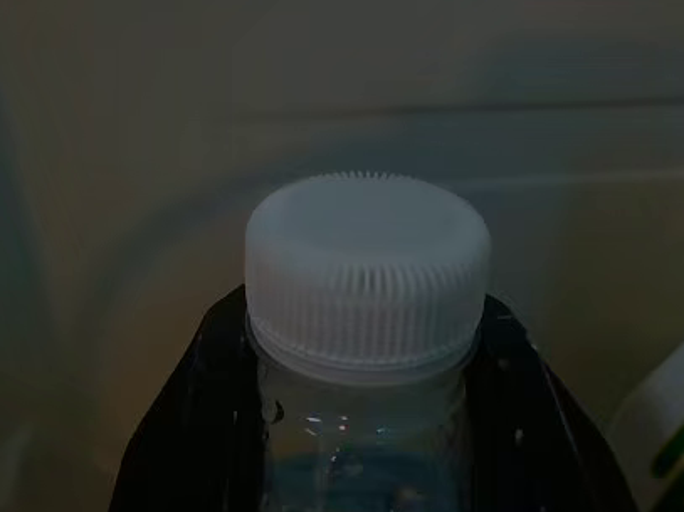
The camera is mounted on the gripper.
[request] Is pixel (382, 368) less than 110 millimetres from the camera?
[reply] yes
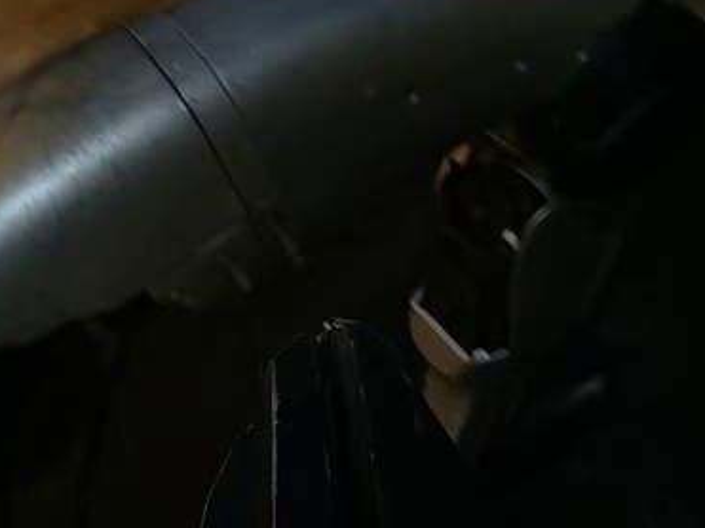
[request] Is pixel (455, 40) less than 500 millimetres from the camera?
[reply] yes
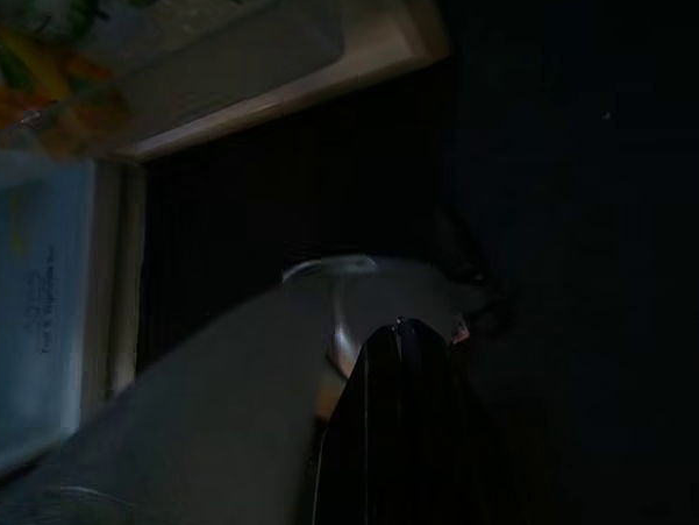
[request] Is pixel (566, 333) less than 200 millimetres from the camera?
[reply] no
